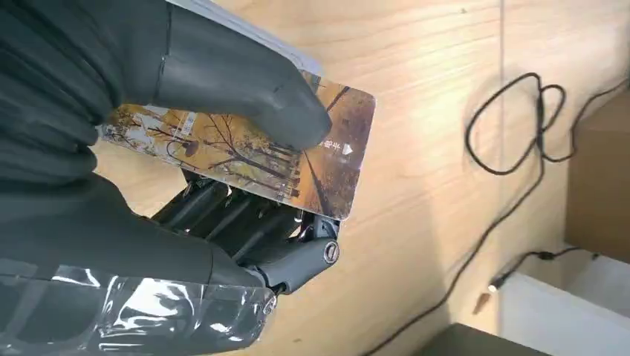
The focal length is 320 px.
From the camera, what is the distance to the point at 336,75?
232mm

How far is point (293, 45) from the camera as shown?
212 mm

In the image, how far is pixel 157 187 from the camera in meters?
0.196

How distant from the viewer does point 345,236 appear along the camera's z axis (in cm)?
27.3

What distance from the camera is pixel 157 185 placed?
7.70 inches

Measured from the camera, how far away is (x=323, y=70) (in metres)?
0.226
